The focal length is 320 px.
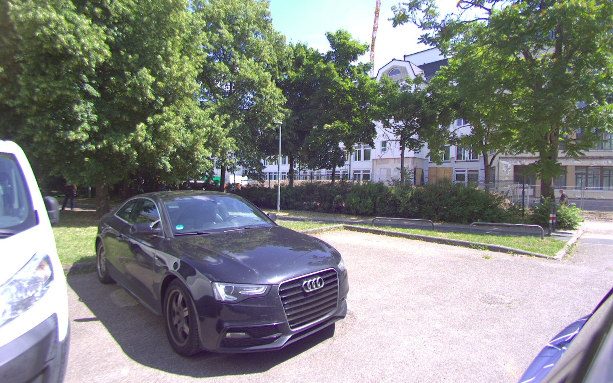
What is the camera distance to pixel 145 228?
11.2 ft

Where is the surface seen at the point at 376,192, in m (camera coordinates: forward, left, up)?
(15.56, -3.63, -0.24)

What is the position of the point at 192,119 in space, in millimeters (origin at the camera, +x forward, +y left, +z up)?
(12057, 4184, 2517)

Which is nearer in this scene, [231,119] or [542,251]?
[542,251]

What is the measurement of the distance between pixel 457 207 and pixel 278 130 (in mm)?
10644

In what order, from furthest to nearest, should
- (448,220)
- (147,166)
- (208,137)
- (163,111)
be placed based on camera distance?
(448,220) > (208,137) > (147,166) > (163,111)

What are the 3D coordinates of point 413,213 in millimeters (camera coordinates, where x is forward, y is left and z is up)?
(14408, -5037, -1128)

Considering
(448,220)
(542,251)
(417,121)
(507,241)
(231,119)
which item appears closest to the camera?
(542,251)

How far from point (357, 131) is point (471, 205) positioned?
6.26m

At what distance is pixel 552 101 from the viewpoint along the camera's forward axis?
11848 millimetres

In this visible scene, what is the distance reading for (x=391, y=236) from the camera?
923 cm

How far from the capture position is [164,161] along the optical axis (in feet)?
36.3

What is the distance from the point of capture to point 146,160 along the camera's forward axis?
1064 centimetres

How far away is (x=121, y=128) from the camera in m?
10.2

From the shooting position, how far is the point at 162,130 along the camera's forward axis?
10.2 m

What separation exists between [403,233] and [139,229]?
7.39 m

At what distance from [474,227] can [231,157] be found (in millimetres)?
11602

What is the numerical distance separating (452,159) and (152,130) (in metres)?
44.1

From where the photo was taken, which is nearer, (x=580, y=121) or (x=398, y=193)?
(x=580, y=121)

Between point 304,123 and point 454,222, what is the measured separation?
9499 millimetres

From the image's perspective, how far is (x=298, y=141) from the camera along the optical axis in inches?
783

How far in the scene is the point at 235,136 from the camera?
1873 centimetres

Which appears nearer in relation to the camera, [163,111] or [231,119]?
[163,111]
